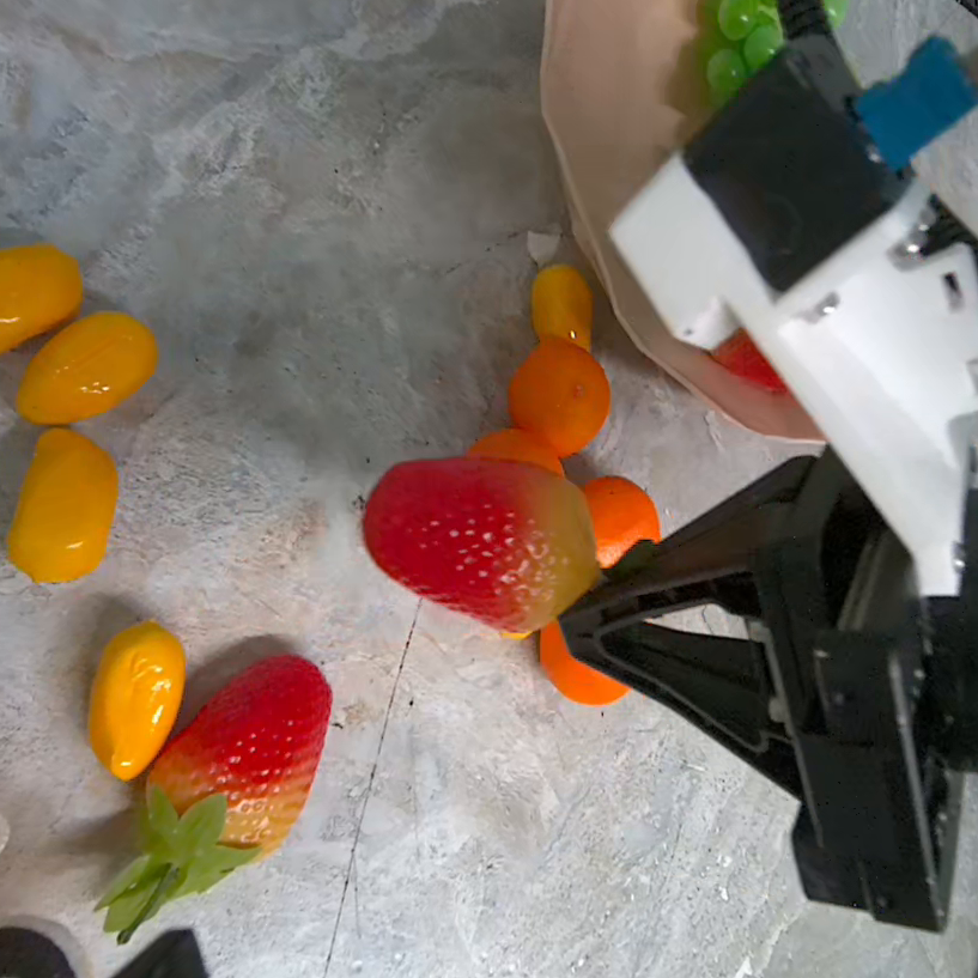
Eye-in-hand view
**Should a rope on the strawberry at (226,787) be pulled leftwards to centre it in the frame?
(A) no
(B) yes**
A

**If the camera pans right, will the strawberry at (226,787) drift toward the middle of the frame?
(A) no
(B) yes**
A

